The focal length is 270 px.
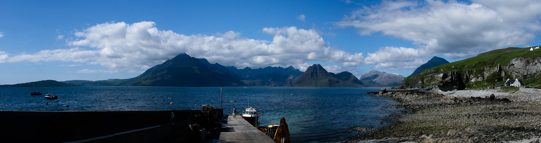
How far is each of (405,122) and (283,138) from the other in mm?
18774

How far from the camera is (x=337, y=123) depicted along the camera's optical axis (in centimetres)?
3839

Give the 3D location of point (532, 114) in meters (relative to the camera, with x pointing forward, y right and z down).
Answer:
(27.46, 26.31, 4.28)

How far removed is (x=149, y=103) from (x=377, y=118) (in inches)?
2505

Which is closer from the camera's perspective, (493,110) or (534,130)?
(534,130)

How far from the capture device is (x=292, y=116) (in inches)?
1857

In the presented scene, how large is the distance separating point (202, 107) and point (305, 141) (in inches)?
445

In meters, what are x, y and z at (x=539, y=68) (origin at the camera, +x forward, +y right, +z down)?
(77.25, 76.09, -0.81)

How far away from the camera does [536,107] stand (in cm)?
3295

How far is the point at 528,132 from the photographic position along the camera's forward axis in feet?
60.2

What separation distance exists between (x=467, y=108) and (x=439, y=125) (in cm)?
1713

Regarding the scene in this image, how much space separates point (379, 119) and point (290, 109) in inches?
930

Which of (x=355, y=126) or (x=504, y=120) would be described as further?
(x=355, y=126)

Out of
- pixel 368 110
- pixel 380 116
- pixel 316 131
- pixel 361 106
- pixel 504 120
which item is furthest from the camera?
pixel 361 106

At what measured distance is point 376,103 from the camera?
239 feet

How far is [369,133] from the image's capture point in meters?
28.7

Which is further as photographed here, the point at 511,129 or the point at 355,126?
the point at 355,126

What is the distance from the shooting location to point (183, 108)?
6464 cm

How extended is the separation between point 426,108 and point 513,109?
1651 centimetres

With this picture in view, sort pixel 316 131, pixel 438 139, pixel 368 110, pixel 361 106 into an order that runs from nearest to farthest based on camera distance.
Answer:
pixel 438 139
pixel 316 131
pixel 368 110
pixel 361 106

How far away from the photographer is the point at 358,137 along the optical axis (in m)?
27.2

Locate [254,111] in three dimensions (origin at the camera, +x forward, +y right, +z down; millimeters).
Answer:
(39540, -2272, 5830)

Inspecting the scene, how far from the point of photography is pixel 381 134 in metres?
27.1
